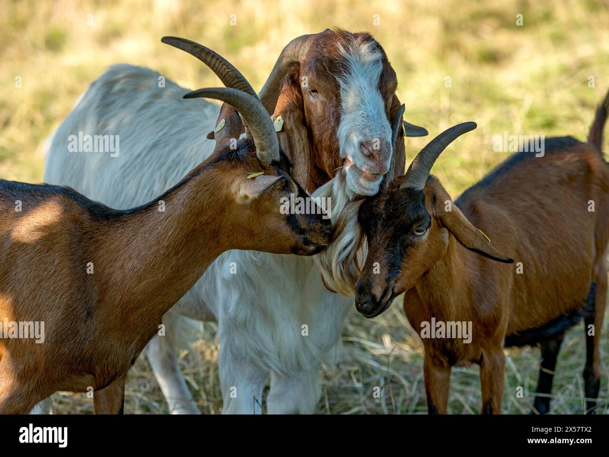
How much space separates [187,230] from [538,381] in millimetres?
2870

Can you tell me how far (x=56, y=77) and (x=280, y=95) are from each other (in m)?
7.08

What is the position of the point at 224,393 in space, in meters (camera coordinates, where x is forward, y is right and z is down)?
(4.13, -0.43, 0.88)

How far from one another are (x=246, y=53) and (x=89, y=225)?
7546 millimetres

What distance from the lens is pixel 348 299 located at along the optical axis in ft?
14.0

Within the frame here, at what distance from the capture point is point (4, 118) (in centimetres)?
935

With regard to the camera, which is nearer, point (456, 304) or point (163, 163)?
point (456, 304)

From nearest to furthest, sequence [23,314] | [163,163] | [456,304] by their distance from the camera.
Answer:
1. [23,314]
2. [456,304]
3. [163,163]

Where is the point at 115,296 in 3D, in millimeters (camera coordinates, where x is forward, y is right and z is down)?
(3339, -816, 293)

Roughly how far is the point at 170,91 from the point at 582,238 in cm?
287

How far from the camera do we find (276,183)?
3.25 meters

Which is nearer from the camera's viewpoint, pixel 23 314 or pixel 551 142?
pixel 23 314

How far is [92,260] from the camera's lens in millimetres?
3378

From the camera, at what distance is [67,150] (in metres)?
5.22

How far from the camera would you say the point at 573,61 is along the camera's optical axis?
9.37 m

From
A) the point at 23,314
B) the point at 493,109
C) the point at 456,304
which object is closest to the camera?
the point at 23,314

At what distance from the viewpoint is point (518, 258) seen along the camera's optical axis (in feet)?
14.2

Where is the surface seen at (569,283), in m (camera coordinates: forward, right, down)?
(4.54, 1.56, 0.33)

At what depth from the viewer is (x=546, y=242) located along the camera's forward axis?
4479mm

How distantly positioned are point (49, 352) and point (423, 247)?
169 cm

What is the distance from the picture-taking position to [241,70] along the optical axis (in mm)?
10126

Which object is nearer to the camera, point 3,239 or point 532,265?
point 3,239

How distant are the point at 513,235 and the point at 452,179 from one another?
3.41 meters
